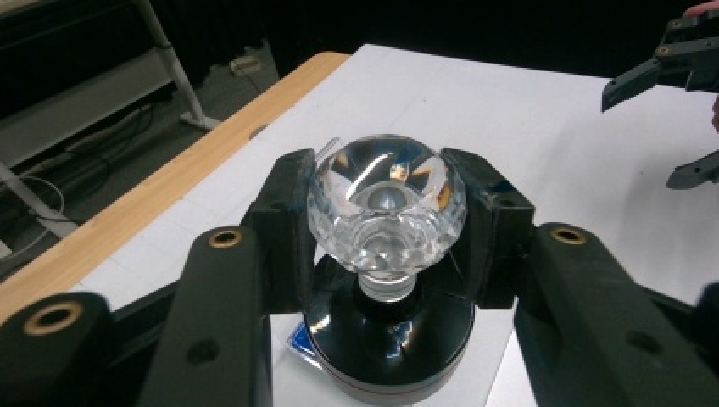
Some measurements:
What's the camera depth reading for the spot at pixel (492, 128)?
approx. 0.43 metres
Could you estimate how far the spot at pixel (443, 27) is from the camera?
approx. 0.85 metres
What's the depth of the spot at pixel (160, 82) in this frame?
approx. 1.64 metres
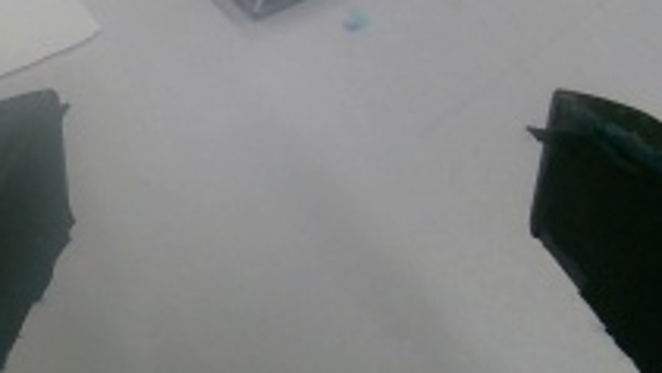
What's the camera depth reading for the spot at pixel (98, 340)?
approx. 0.15 metres
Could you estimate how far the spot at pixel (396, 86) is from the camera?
approx. 0.23 metres
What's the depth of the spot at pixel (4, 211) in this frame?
approx. 0.07 metres
